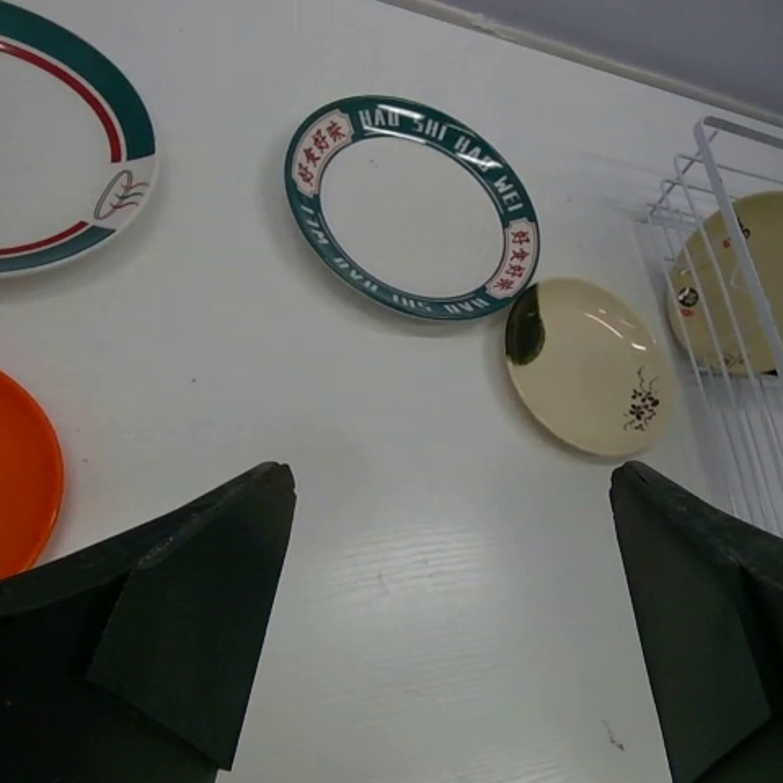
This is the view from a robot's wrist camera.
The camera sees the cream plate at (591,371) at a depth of 50.2 cm.
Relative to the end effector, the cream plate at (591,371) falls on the right.
